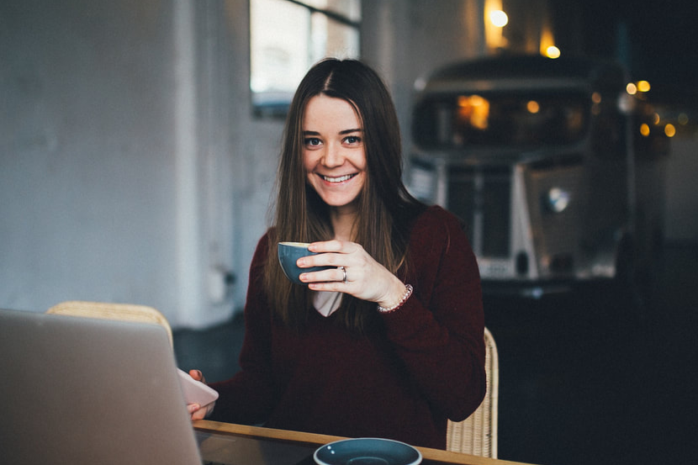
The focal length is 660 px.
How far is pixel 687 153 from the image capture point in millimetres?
13236

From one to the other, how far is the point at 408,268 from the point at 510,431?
1800mm

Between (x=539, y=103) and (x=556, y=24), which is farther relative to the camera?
(x=556, y=24)

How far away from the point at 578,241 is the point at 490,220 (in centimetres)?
66

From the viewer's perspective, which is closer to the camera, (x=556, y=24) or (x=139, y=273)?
(x=139, y=273)

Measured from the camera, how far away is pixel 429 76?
5.78 m

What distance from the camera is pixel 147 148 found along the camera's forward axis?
170 inches

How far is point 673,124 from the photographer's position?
15.9m

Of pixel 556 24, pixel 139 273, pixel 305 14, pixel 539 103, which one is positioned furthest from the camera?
pixel 556 24

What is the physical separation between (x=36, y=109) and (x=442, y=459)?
3272 mm

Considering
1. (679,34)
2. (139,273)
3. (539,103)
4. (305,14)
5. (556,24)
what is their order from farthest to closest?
(679,34), (556,24), (305,14), (539,103), (139,273)

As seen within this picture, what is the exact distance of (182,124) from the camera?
456cm

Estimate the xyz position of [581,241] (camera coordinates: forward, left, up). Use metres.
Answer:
(4.84, -1.71, -0.07)

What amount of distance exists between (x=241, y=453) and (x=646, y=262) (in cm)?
592

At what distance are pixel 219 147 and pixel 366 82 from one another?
3611 mm

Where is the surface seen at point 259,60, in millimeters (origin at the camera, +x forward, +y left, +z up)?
(5507, 738, 1412)

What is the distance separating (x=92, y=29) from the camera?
386cm

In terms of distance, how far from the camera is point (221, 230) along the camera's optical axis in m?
4.78

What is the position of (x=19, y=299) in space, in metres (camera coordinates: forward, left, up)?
(3.40, 1.70, -0.35)

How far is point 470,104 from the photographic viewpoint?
5395 mm

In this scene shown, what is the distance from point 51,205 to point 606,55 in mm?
15323

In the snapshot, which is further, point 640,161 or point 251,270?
point 640,161

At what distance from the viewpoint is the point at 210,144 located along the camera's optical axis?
4.68 m
